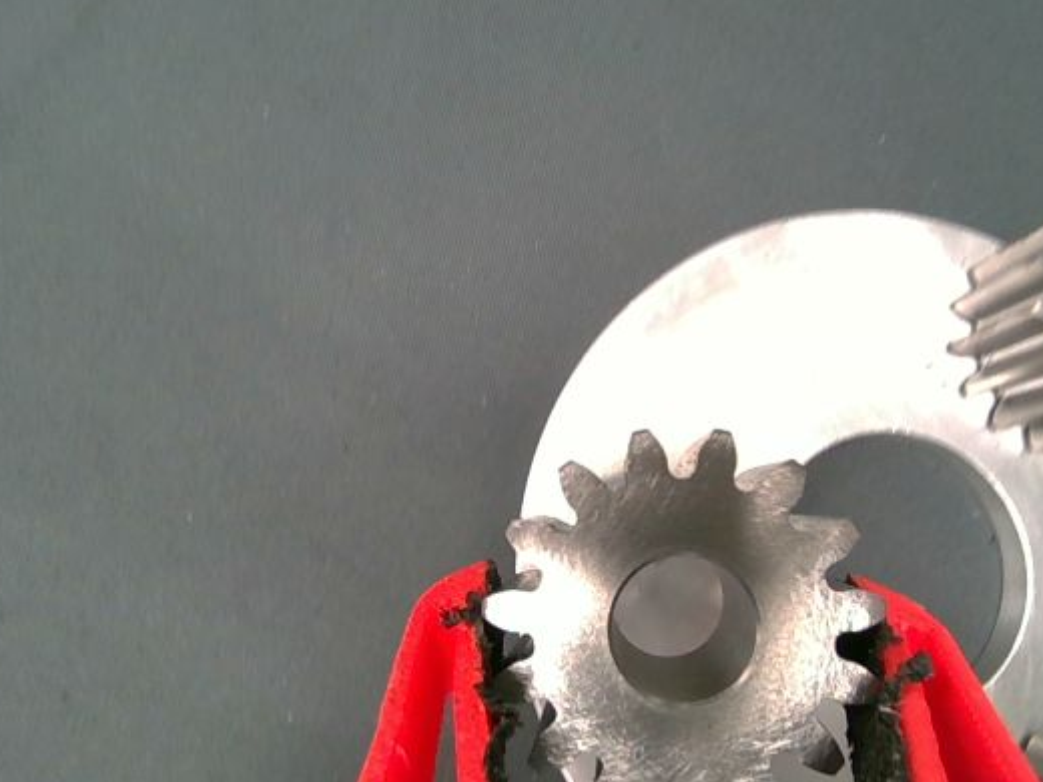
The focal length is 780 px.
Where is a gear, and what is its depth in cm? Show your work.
Pixel: (684, 722)
Endpoints: (527, 692), (825, 580)
Size in pixels = sqrt((825 - 527)**2 + (692 - 580)**2) = 318 px
Real size ~ 3.3 cm
Depth = focal length * real size / size in pixels = 780 * 3.3 / 318 = 8.1 cm
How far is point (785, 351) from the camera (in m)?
0.14
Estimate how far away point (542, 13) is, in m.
0.15
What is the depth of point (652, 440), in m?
0.08
